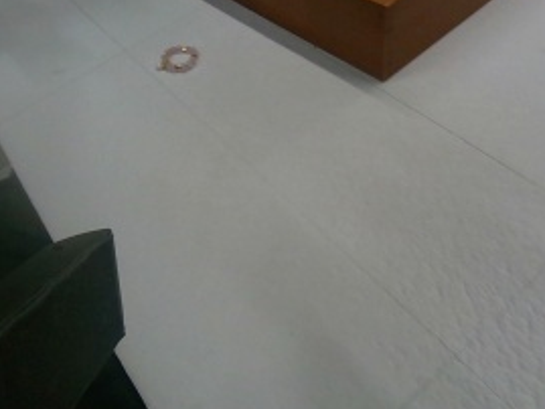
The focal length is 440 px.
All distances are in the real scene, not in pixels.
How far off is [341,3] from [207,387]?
0.700ft

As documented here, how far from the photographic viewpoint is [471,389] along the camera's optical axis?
164mm

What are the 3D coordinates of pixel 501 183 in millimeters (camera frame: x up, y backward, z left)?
(11, -212, -113)

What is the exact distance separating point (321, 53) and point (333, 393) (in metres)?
0.21

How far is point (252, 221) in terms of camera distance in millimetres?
229

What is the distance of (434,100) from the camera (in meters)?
0.25

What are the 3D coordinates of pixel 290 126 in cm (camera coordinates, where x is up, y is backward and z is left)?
(4.6, -26.2, -1.1)

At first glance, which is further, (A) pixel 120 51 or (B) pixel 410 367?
(A) pixel 120 51

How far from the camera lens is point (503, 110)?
0.24 meters

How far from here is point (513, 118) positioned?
0.23 m

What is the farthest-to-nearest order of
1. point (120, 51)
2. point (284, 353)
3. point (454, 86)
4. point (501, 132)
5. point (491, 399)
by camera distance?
point (120, 51)
point (454, 86)
point (501, 132)
point (284, 353)
point (491, 399)

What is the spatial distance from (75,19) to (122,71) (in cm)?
9.6

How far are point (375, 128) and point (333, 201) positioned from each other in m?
0.05

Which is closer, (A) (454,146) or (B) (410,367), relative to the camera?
(B) (410,367)

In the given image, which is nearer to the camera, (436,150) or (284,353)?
(284,353)

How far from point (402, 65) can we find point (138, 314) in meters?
0.21

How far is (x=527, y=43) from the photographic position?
0.26 meters

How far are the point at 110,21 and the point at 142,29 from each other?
0.04 metres

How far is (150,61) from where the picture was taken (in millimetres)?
322

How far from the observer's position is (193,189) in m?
0.25

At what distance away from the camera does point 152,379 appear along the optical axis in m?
0.19

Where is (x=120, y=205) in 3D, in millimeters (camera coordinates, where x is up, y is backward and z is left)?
(-1, -252, 85)

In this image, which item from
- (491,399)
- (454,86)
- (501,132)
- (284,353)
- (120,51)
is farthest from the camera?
(120,51)
